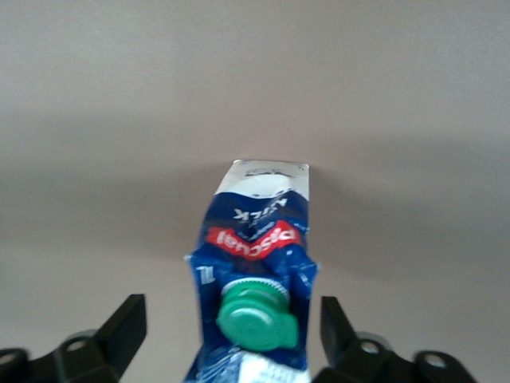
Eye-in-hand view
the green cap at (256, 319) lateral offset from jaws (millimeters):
10 to the right
